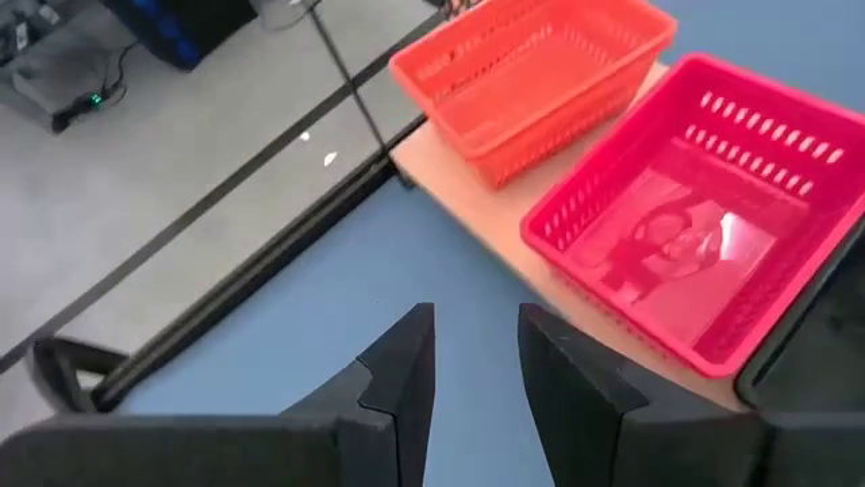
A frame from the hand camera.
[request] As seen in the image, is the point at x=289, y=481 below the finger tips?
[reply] Yes
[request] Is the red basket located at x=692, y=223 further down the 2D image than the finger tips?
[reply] No
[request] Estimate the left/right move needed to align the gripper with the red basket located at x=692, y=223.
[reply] Right: 145 mm
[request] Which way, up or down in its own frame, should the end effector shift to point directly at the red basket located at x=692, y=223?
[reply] Down
